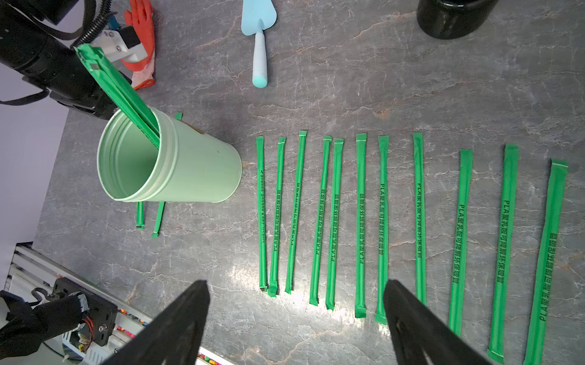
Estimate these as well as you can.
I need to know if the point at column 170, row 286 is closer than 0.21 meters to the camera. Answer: no
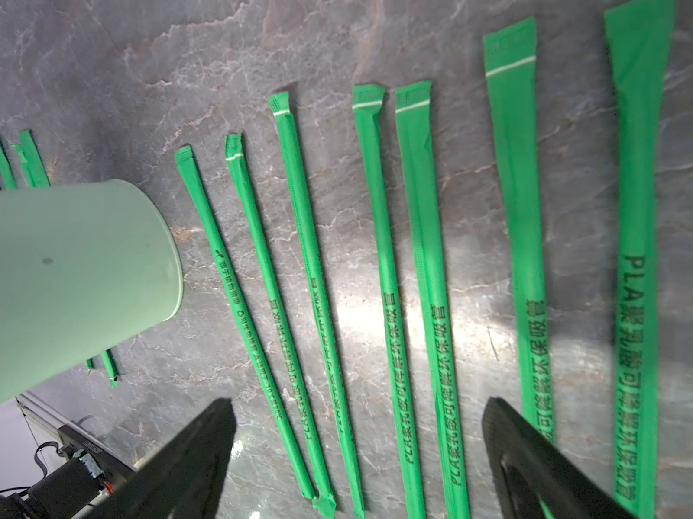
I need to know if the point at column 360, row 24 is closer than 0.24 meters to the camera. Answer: yes
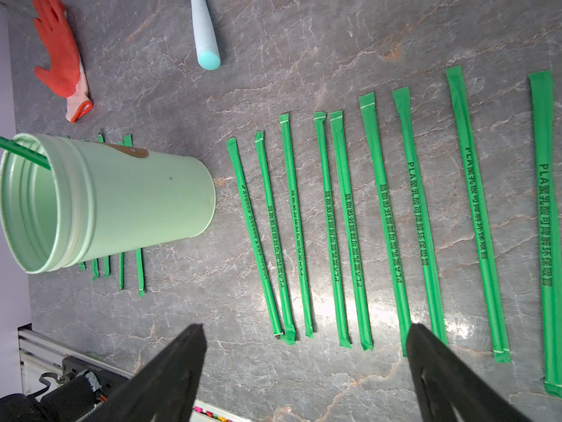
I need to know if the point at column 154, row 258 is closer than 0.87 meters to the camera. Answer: yes
